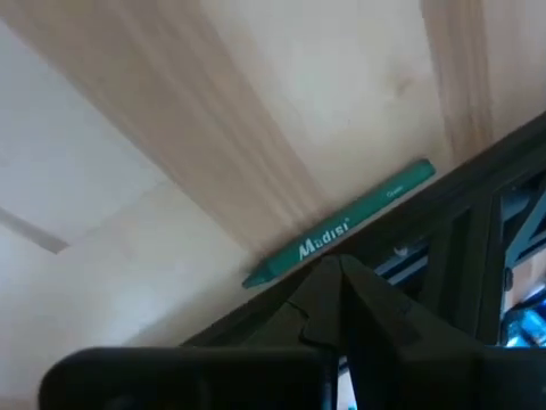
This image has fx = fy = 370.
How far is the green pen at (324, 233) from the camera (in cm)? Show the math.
Real size ≈ 9.2 cm
Endpoints: (243, 286), (432, 165)
Size in pixels = sqrt((432 - 243)^2 + (286 - 165)^2) = 224 px
Distance = focal length * real size / size in pixels = 370 * 9.2 / 224 = 15.2 cm
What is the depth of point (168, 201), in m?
0.119
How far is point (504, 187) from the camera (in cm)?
14.8
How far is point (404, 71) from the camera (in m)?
0.119
